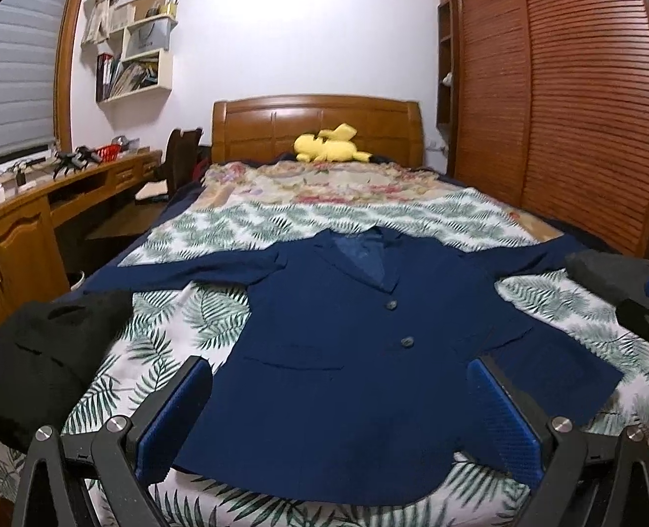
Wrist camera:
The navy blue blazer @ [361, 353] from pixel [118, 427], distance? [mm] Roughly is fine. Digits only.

334

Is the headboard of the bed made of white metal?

No, it is brown and wooden.

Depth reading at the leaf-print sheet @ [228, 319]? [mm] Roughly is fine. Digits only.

464

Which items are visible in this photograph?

Bed, jacket, plush toy, desk, chair, shelves, wardrobe, folded dark clothes, gripper.

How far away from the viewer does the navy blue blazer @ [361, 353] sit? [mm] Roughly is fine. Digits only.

372

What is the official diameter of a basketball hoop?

A standard basketball hoop has an inside diameter of 18 inches, or about 46 centimetres.

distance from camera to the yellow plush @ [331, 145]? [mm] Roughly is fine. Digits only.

1740

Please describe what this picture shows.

A robotic gripper faces a garment spread out on a bed in a bedroom furnished with a desk, wall shelves and a large wardrobe.

